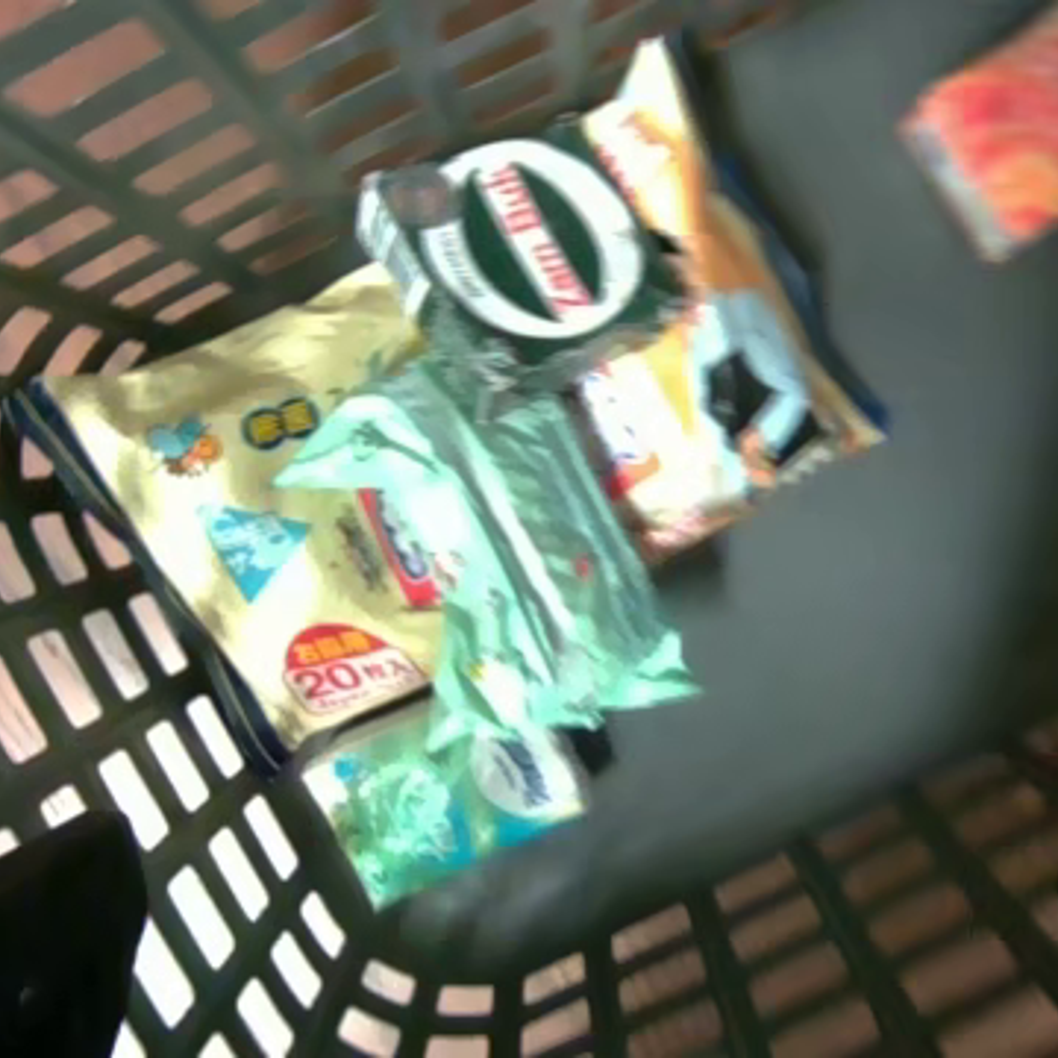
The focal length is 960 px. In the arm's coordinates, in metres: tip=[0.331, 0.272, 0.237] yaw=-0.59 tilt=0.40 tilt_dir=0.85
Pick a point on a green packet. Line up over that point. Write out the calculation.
Green packet: at (559, 650)
Going straight down, the gripper lands at: (559, 631)
Offset right in the picture ≈ 0.001 m
Offset up in the picture ≈ -0.004 m
Picture right, in the arm's axes = (cos(yaw), sin(yaw)) = (cos(-0.59), sin(-0.59)) = (0.831, -0.556)
Picture up, in the arm's axes = (-sin(yaw), cos(yaw)) = (0.556, 0.831)
Move = offset right × picture right + offset up × picture up = 0.001 × (0.831, -0.556) + (-0.004) × (0.556, 0.831) = (-0.001, -0.004) m
Target = tip + move = (0.331, 0.272) + (-0.001, -0.004) = (0.330, 0.268) m
Distance to move = √((-0.001)² + (-0.004)²) = 0.004 m
Lined up to begin with (within 0.02 m)? 0.004 < 0.02, so yes
